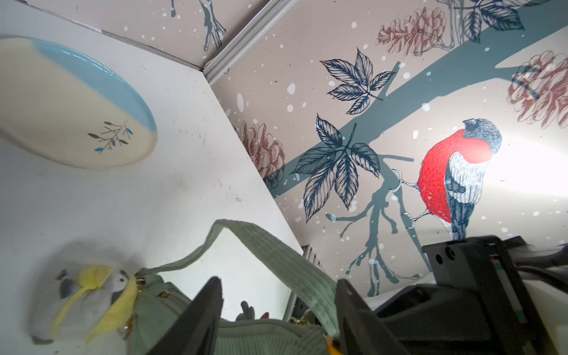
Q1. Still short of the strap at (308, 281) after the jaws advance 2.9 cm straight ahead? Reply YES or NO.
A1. NO

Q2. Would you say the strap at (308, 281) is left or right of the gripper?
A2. right

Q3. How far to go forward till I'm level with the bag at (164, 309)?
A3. roughly 6.2 cm

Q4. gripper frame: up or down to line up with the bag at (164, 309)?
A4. down

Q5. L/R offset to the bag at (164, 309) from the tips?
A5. 12.0 cm left

